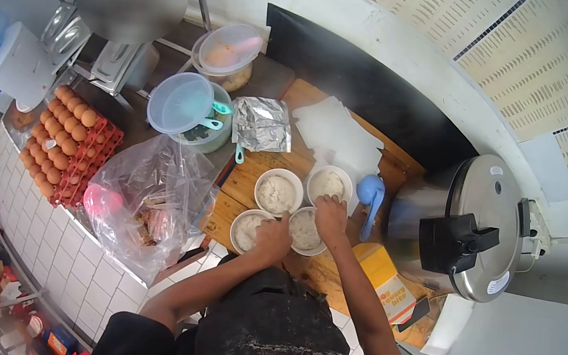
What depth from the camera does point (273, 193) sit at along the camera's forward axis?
65.4 cm

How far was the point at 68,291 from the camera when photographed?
97.3cm

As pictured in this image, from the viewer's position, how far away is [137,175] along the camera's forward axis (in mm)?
554

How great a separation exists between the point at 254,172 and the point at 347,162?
28.4 cm

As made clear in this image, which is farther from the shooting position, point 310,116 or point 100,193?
point 310,116

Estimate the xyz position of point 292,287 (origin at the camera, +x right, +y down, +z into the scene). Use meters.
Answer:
(0.019, 0.209, 0.432)

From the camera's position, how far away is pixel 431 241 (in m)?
0.43

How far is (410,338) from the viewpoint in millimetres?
650

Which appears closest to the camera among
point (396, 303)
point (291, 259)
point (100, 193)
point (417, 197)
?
point (100, 193)

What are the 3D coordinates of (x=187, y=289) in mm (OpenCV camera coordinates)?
(-167, 196, 369)

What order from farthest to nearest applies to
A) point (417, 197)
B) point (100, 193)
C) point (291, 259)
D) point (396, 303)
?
point (417, 197) > point (291, 259) > point (396, 303) > point (100, 193)

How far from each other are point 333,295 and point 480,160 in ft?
1.84

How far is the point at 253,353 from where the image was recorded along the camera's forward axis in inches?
8.20

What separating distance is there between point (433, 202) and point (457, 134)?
0.835 ft

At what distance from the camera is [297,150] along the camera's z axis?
2.428ft

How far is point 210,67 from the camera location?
569 mm

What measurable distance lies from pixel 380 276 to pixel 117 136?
817 millimetres

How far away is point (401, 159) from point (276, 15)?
0.60 m

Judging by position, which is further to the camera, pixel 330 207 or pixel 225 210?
pixel 225 210

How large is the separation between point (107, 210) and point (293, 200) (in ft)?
1.55

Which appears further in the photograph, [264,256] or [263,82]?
[263,82]

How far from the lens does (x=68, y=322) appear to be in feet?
3.04

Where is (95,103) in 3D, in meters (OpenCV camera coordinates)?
(-0.624, -0.267, 0.607)
